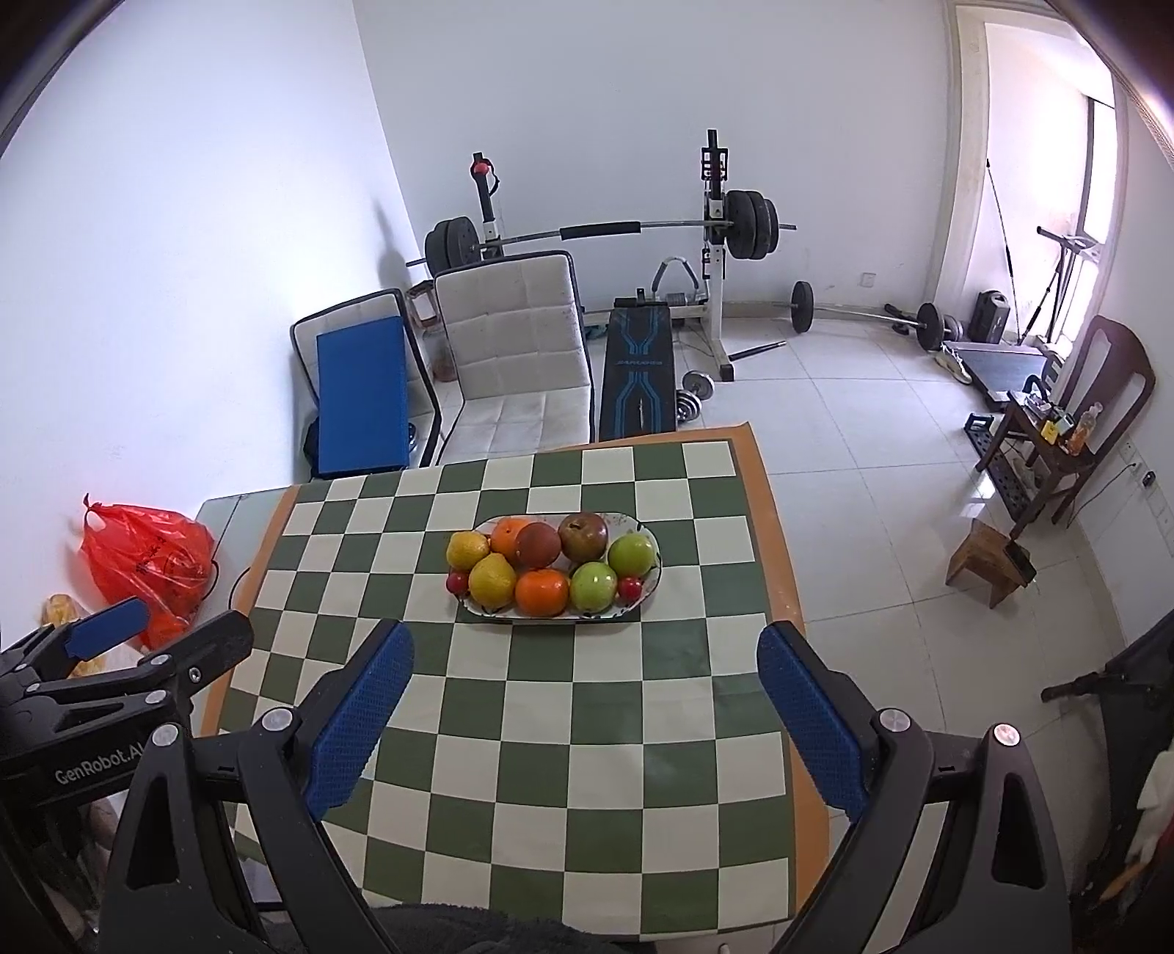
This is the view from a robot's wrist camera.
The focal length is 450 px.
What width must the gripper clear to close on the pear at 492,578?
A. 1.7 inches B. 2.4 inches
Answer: B
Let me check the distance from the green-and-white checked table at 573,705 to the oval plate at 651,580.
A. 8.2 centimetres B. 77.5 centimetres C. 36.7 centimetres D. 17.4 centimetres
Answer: D
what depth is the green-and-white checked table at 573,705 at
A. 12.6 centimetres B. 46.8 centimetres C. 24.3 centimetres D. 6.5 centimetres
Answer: B
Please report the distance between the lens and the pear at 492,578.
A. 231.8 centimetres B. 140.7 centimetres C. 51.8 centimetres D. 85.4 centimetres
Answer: C
